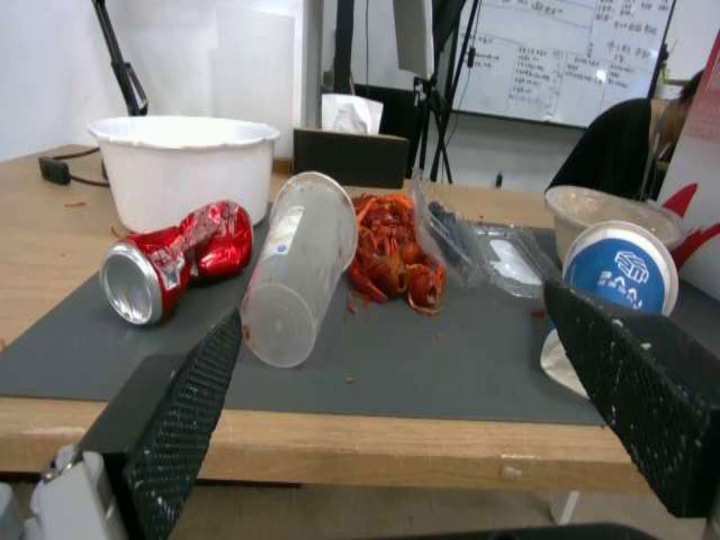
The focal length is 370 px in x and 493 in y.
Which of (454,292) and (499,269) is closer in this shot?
(454,292)

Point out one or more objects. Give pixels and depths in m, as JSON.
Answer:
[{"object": "whiteboard", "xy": [555, 57], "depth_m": 2.419}]

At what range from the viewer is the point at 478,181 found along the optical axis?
2.83 metres

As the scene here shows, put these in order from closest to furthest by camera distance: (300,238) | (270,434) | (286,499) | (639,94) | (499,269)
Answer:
(270,434)
(300,238)
(499,269)
(286,499)
(639,94)

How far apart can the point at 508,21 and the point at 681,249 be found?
2236mm

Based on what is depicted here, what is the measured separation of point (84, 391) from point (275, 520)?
93.9cm

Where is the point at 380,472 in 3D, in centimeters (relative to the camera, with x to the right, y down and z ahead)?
(1.4, 9.6, 23.3)

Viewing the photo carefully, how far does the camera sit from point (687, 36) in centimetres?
245.0

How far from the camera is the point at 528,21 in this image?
2.34 m

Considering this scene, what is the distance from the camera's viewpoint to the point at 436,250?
0.42 metres

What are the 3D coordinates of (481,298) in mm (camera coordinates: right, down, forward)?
(136, 21, 409)

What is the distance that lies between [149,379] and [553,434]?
0.26 meters

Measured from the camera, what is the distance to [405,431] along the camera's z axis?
24.4 cm

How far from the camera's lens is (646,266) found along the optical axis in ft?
1.00

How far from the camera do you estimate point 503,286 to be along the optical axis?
401 millimetres

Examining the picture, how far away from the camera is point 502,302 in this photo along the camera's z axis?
1.333 ft

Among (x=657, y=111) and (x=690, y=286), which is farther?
(x=657, y=111)

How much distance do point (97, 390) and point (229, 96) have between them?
0.61 meters
